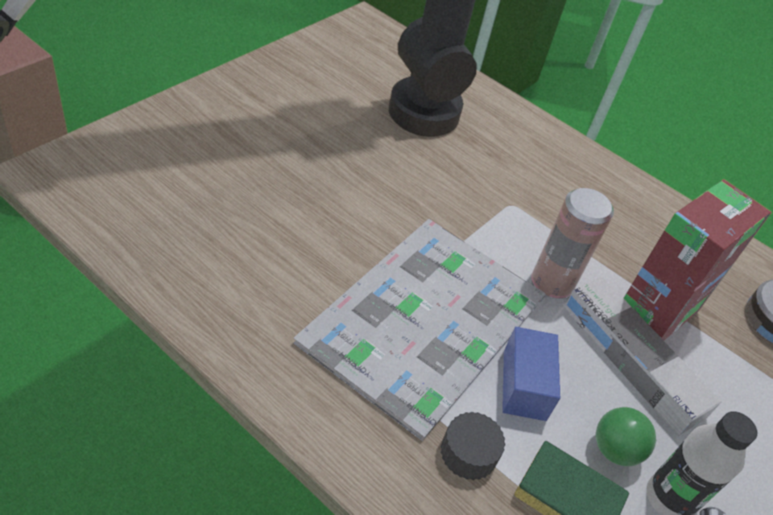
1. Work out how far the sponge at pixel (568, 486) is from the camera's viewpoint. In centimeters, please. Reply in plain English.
The distance between the lens and the sponge at pixel (568, 486) is 70.3 centimetres.
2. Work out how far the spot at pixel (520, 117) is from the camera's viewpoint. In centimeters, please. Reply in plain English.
The distance between the lens and the spot at pixel (520, 117) is 111.9 centimetres.
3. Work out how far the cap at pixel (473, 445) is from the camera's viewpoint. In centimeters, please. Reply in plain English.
The distance between the lens and the cap at pixel (473, 445) is 71.1 centimetres.
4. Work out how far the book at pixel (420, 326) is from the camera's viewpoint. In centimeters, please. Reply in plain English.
The distance between the lens and the book at pixel (420, 326) is 81.9 centimetres.
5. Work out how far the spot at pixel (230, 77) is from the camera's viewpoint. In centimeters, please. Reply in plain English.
The distance between the lens and the spot at pixel (230, 77) is 107.7 centimetres.
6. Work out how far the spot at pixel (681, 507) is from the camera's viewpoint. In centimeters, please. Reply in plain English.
The distance between the lens and the spot at pixel (681, 507) is 70.2 centimetres.
